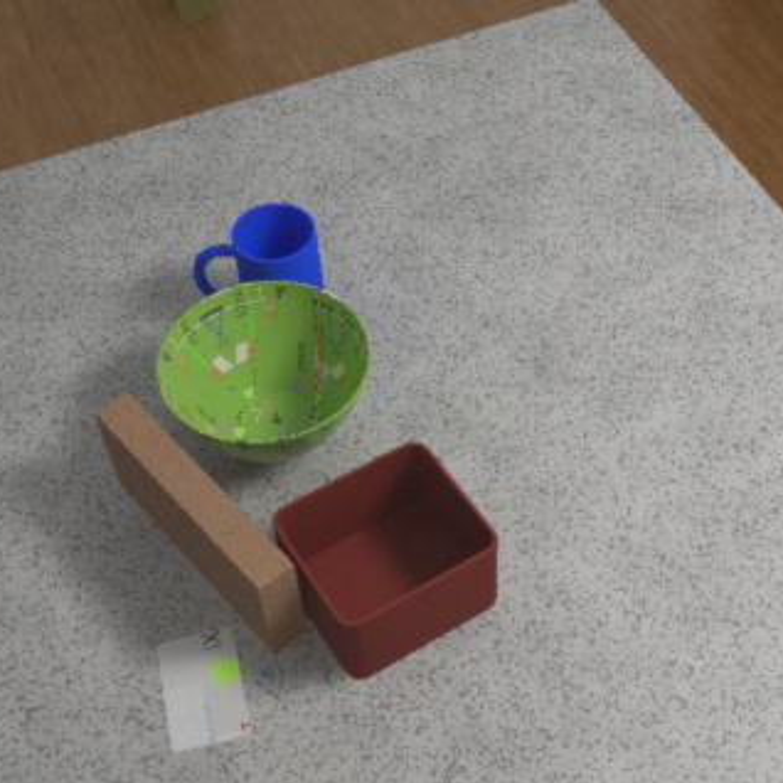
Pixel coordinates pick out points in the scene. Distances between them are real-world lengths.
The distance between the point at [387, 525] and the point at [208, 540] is 6.0 in.
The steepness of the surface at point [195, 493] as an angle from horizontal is 0 degrees.
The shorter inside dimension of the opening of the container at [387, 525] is 4.1 in.
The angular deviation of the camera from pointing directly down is 40 degrees.
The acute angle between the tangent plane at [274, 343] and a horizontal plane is 59 degrees.
